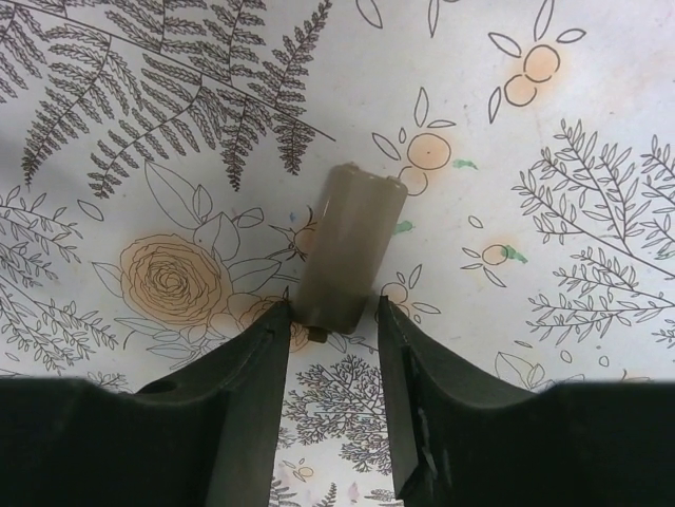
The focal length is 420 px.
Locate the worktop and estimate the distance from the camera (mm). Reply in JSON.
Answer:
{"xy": [559, 190], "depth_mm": 127}

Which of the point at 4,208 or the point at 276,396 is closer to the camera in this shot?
the point at 276,396

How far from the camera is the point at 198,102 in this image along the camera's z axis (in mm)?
118

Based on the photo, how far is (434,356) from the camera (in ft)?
0.310

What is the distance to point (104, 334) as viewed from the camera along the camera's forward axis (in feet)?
0.529

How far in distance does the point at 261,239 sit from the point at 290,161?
2.9 centimetres

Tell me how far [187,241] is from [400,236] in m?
0.072

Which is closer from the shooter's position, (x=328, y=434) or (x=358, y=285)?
(x=358, y=285)

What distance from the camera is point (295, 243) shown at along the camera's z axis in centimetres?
13.9

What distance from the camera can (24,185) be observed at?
0.132m

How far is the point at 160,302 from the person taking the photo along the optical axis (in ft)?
0.501

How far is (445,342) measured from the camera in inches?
6.22

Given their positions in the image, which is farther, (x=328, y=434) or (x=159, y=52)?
(x=328, y=434)

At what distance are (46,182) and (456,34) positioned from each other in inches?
5.14

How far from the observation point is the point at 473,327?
0.506 ft

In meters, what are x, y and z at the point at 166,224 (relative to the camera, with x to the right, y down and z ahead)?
(-0.057, -0.011, 0.137)

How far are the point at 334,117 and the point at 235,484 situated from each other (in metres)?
0.094

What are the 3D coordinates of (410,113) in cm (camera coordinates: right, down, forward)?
(2.1, -4.1, 11.7)
